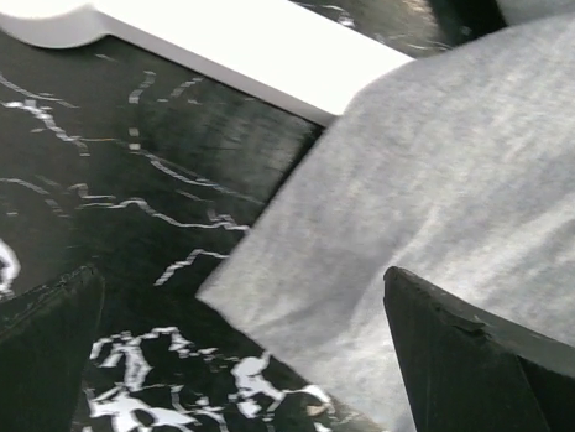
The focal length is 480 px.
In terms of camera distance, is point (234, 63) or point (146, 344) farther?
point (146, 344)

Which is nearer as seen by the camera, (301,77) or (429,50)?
(301,77)

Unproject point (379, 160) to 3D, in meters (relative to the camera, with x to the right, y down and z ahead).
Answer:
(0.030, -0.018, 0.162)

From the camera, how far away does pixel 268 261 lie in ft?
0.60

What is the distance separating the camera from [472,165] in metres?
0.16

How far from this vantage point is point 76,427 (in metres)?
0.18

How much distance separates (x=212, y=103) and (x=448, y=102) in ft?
0.27

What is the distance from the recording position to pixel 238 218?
18.4 centimetres

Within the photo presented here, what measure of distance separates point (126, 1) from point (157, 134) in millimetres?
47

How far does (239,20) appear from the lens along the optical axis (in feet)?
0.52

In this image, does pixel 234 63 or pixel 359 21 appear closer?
pixel 234 63

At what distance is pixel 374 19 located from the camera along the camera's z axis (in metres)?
0.18

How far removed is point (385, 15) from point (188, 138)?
87mm

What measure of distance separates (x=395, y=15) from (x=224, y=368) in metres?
0.15

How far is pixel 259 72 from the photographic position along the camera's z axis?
160 millimetres

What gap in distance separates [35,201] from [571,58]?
184 mm

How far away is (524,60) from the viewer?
0.485 feet

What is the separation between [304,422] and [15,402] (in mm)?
129

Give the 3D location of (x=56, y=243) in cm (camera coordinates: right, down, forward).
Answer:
(-8.8, 1.0, 17.7)

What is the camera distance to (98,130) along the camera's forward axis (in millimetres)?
175

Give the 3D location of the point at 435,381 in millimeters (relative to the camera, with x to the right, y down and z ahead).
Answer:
(34, 38, 113)
